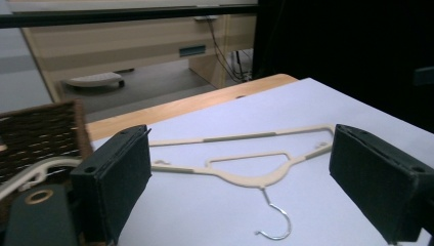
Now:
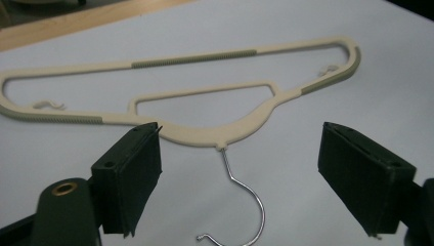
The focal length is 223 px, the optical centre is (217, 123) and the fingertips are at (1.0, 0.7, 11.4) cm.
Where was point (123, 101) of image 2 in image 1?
[201, 161]
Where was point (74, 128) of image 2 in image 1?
[178, 175]
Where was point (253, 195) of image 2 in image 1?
[283, 213]
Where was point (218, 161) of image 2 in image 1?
[261, 195]
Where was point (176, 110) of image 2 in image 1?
[233, 166]
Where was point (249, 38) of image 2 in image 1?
[270, 124]
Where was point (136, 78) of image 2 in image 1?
[206, 148]
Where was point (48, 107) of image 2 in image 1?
[161, 163]
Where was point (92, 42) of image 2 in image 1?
[176, 126]
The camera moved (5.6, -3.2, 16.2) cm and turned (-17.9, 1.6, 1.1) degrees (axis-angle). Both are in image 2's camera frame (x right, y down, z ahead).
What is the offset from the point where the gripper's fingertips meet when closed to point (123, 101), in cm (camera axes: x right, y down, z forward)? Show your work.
In image 1: (201, 161)
Lens distortion: small
Corrected for the turn = (201, 161) rotated by (17.9, -1.6, -1.1) degrees = (195, 91)
Disparity in x = 195 − 123 = 72 px
Pixels from centre = 195 − 217 = -22 px
Depth = (focal length × move right − pixels from centre × move ahead) ÷ disparity = (223 × 5.6 − (-22) × 16.2) ÷ 72 = (1248.8 − (-356.4)) ÷ 72 = 1605.2 ÷ 72 = 22.3 cm
Right of the camera = (x − centre x) × depth ÷ focal length = (123 − 217) × 22.3 ÷ 223 = -9.4 cm
Down from the camera = (y − centre y) × depth ÷ focal length = (101 − 123) × 22.3 ÷ 223 = -2.2 cm
From the fingertips = (right, down, depth) − fingertips = (-9.4, -2.2, 22.3) − (1.0, 0.7, 11.4) = (-10.4, -2.9, 10.9) cm
Between the fingers? no
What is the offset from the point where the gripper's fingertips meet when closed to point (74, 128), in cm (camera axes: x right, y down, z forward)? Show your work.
In image 1: (178, 175)
Lens distortion: small
Corrected for the turn = (178, 175) rotated by (17.9, -1.6, -1.1) degrees = (173, 105)
Disparity in x = 173 − 74 = 99 px
Pixels from centre = 173 − 217 = -44 px
Depth = (focal length × move right − pixels from centre × move ahead) ÷ disparity = (223 × 5.6 − (-44) × 16.2) ÷ 99 = (1248.8 − (-712.8)) ÷ 99 = 1961.6 ÷ 99 = 19.8 cm
Right of the camera = (x − centre x) × depth ÷ focal length = (74 − 217) × 19.8 ÷ 223 = -12.7 cm
Down from the camera = (y − centre y) × depth ÷ focal length = (128 − 123) × 19.8 ÷ 223 = 0.4 cm
From the fingertips = (right, down, depth) − fingertips = (-12.7, 0.4, 19.8) − (1.0, 0.7, 11.4) = (-13.7, -0.3, 8.4) cm
Between the fingers? no
